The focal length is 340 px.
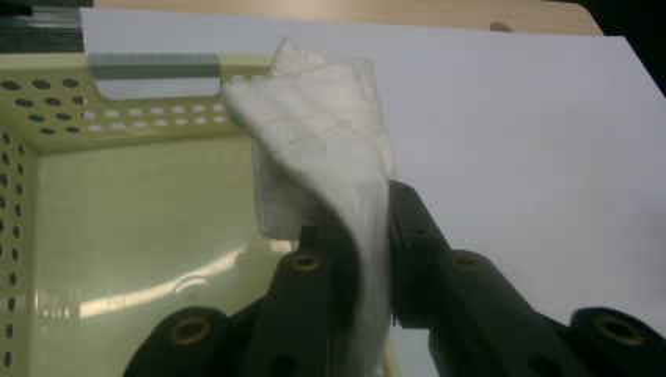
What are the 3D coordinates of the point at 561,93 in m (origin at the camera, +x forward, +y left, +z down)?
(0.476, -0.321, -0.134)

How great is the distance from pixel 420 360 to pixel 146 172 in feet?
0.896

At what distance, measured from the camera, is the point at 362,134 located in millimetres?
95

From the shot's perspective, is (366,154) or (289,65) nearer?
(366,154)

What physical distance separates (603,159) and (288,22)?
0.441m

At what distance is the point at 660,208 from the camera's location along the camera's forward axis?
0.443m

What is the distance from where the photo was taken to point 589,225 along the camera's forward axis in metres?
0.396

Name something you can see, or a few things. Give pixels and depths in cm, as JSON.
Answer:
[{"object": "cloth", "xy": [330, 150], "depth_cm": 8.8}, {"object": "basket", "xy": [118, 206], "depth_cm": 26.2}]

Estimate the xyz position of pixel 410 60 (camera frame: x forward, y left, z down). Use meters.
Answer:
(0.415, -0.094, -0.157)

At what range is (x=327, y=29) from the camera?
1.305ft

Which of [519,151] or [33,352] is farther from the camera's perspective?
[519,151]

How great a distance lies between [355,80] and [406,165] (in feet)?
0.844

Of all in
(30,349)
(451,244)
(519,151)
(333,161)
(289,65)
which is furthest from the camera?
(519,151)

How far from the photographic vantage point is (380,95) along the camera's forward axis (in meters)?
0.381

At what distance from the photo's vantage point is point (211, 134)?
30.0 cm

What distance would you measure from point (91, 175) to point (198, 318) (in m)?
0.265

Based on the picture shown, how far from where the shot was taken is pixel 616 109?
0.501m

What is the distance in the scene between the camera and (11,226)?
0.699 feet
